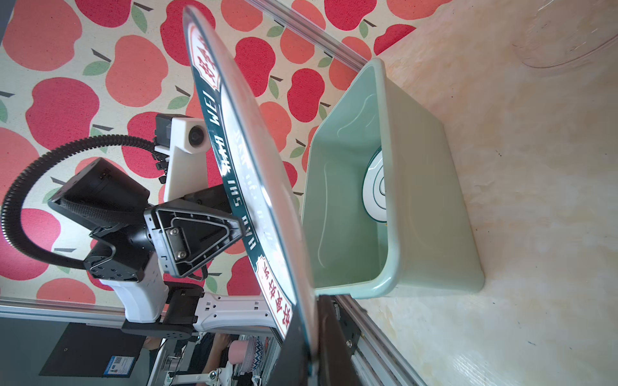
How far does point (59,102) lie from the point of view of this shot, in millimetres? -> 566
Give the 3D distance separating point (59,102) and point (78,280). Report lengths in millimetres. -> 469
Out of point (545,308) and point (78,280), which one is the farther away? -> point (78,280)
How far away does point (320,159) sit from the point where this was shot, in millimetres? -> 536
